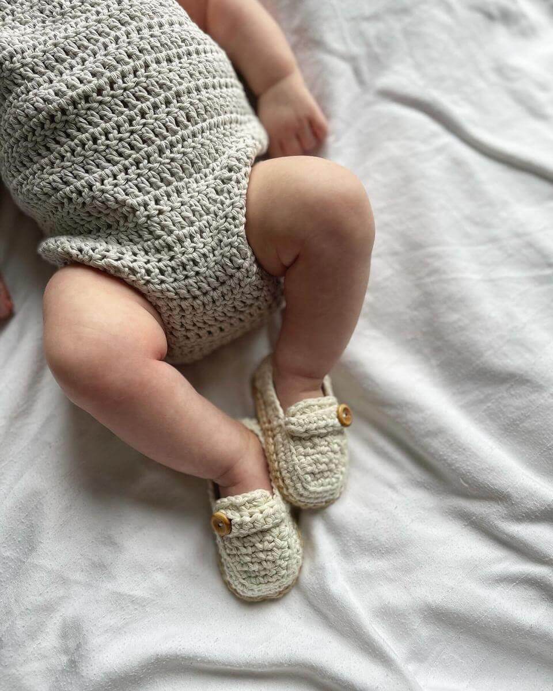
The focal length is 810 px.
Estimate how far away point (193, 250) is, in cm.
39.3
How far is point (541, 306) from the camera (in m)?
0.439
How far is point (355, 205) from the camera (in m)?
0.391
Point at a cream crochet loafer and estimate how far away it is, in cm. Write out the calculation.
Position in the image: (256, 541)
Edge pixels: (242, 421), (267, 598)
Span in pixels = √((267 − 242)² + (598 − 421)²) = 179 px
Physical span ≈ 9.0 cm
Distance from the camera = focal length × physical span / span in pixels = 810 × 9.0 / 179 = 40.7 cm
